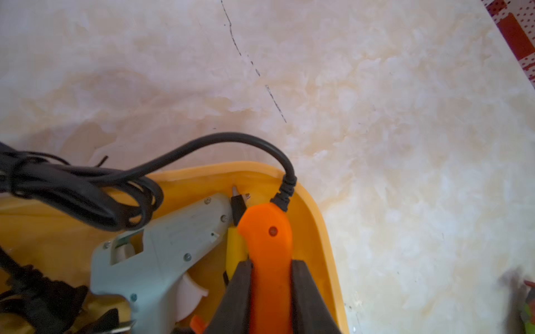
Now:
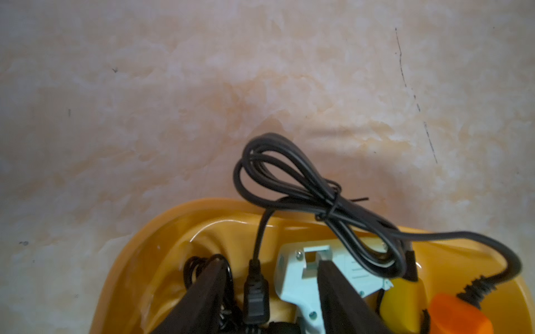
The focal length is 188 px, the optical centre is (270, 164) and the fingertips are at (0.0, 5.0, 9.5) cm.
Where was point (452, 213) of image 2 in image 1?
[310, 167]
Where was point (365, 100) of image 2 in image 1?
[196, 79]
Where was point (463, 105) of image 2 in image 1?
[306, 58]
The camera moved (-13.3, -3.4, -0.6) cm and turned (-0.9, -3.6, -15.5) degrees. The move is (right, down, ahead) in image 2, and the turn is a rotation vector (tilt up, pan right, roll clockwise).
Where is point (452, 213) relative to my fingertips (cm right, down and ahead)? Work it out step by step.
Match in image 1: (310, 167)
Lens distortion: small
With the camera's turn undone = (310, 167) rotated by (0.9, 3.6, 15.5) degrees = (320, 176)
Disparity in x = 320 - 452 = -132 px
Pixels from centre = 320 - 270 = 50 px
Depth = (focal length * move right - pixels from centre * move ahead) / disparity = (188 * (-13.3) - 50 * (-0.6)) / (-132) = (-2500.4 - (-30)) / (-132) = -2470.4 / (-132) = 18.7 cm
Right of the camera ~ 18.1 cm
Down from the camera ~ 4.6 cm
Offset = (right, down, depth) - fingertips = (18.1, 4.6, 18.7) - (0.0, 5.0, 9.5) = (18.1, -0.4, 9.2) cm
Would the fingertips close on that exact spot? no
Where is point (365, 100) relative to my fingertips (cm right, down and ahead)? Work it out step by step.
Match in image 1: (196, 79)
Lens distortion: small
With the camera's turn undone = (196, 79) rotated by (0.9, 3.6, 15.5) degrees = (234, 62)
Disparity in x = 234 - 365 = -131 px
Pixels from centre = 234 - 270 = -36 px
Depth = (focal length * move right - pixels from centre * move ahead) / disparity = (188 * (-13.3) - (-36) * (-0.6)) / (-131) = (-2500.4 - 21.6) / (-131) = -2522 / (-131) = 19.3 cm
Right of the camera ~ 9.8 cm
Down from the camera ~ -6.1 cm
Offset = (right, down, depth) - fingertips = (9.8, -6.1, 19.3) - (0.0, 5.0, 9.5) = (9.8, -11.1, 9.8) cm
Would the fingertips close on that exact spot? no
